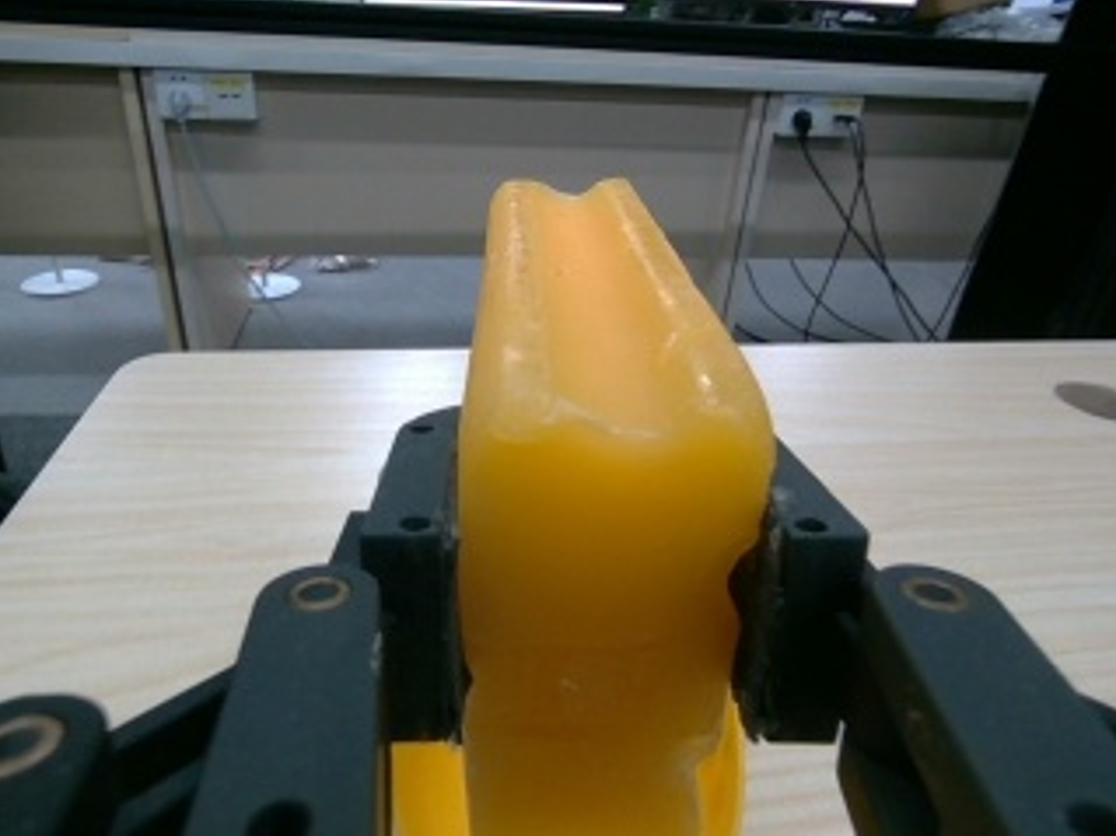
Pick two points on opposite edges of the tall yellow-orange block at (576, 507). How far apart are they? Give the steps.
Actual span ~ 3.0 cm
Edge pixels: (460, 507), (760, 507)
Span in the image = 760 - 460 = 300 px
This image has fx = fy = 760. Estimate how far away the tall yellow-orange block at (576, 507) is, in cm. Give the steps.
Depth = focal length * actual span / span in the image = 760 * 3.0 / 300 = 7.6 cm
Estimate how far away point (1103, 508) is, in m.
0.338
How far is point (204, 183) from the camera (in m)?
1.336
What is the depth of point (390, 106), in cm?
132.5
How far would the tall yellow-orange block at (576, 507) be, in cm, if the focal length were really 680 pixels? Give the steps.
Depth = focal length * actual span / span in the image = 680 * 3.0 / 300 = 6.8 cm
